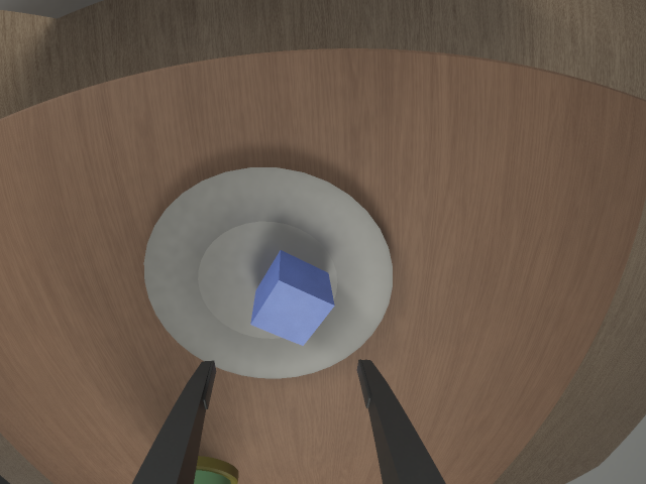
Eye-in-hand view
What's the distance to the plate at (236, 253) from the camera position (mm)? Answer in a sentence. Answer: From the lens, the plate at (236, 253) is about 240 mm away.
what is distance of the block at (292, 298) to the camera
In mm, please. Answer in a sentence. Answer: The distance between the camera and the block at (292, 298) comes out to 212 mm.
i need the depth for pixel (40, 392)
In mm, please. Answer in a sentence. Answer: The estimated depth of pixel (40, 392) from the camera is 314 mm.
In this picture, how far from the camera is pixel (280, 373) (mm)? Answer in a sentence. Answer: The camera is separated from pixel (280, 373) by 286 mm.
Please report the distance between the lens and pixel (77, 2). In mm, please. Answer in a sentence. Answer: From where the picture was taken, pixel (77, 2) is about 564 mm away.
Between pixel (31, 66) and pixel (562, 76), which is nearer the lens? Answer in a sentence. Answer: In the depth comparison of pixel (562, 76) and pixel (31, 66), the closer one is pixel (562, 76).
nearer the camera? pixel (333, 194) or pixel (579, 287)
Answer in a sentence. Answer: Of pixel (333, 194) and pixel (579, 287), the one in front from the camera's view is pixel (333, 194).
